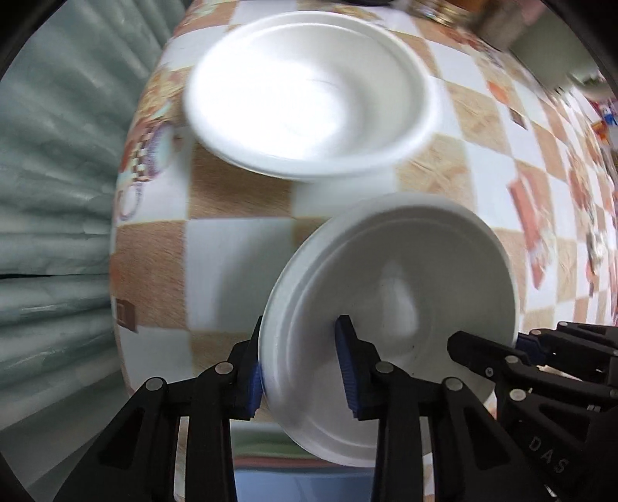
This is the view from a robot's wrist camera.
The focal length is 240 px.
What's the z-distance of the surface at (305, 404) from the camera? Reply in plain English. About 3.7 inches.
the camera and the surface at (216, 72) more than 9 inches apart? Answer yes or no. no
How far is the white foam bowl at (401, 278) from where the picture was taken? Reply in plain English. 4.7 inches from the camera.
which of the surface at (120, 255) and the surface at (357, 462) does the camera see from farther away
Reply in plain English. That's the surface at (120, 255).
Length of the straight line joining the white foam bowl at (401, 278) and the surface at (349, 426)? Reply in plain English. roughly 3.2 inches
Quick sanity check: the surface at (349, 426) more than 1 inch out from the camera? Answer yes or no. yes
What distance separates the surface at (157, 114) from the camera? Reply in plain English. Roughly 5.0 inches.
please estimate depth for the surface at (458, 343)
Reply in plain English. It's 4.1 inches away.
